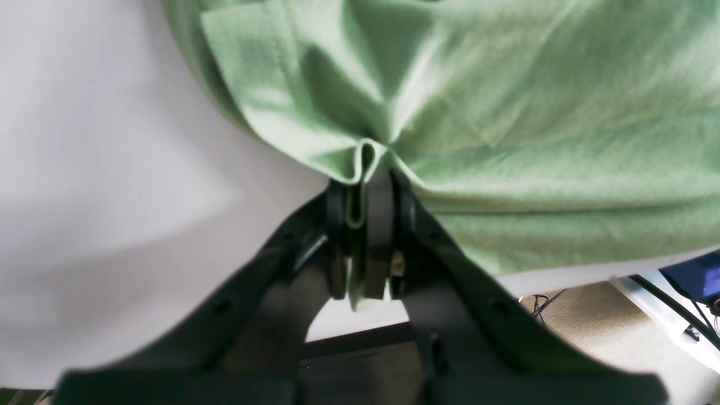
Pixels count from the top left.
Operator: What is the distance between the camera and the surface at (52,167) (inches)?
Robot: approx. 4.9 in
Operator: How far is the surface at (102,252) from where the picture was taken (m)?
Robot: approx. 0.137 m
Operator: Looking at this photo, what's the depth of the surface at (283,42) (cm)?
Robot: approx. 10.0 cm
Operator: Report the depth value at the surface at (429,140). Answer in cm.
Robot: approx. 11.8 cm
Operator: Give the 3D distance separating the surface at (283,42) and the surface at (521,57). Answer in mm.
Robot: approx. 84 mm
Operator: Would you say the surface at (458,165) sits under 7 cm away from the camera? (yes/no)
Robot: no
